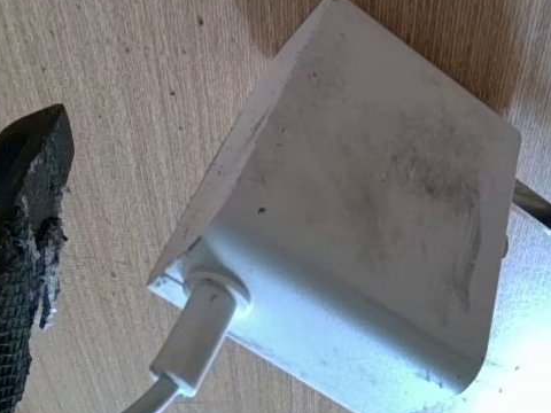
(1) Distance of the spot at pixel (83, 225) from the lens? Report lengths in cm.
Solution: 19.8
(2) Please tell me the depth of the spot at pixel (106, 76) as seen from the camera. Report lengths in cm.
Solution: 15.8
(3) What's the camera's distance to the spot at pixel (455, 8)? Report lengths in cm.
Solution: 12.5
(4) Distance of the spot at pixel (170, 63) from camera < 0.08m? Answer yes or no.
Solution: no
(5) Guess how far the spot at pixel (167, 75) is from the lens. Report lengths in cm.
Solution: 15.4
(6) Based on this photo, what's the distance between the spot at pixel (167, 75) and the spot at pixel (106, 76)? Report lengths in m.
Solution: 0.014
